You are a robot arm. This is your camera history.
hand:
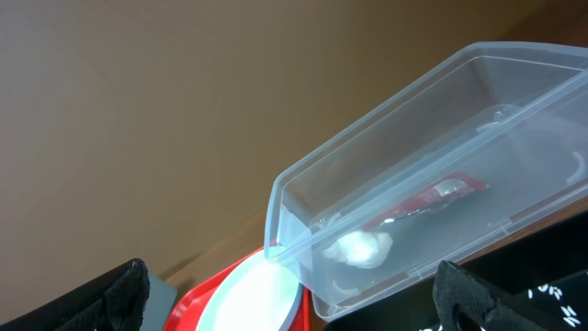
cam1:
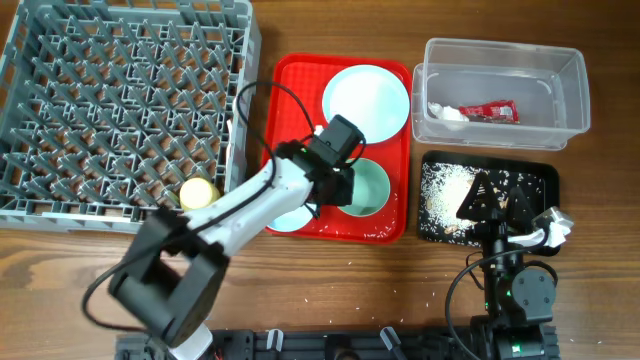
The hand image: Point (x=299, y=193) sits 0.44 meters from the camera.
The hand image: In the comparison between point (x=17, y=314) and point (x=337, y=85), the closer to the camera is point (x=337, y=85).
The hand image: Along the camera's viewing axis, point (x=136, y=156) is 0.59 meters out.
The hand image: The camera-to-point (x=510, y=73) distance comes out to 0.32 meters.
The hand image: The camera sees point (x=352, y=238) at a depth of 0.32 meters.
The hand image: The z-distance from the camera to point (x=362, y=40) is 0.53 meters.
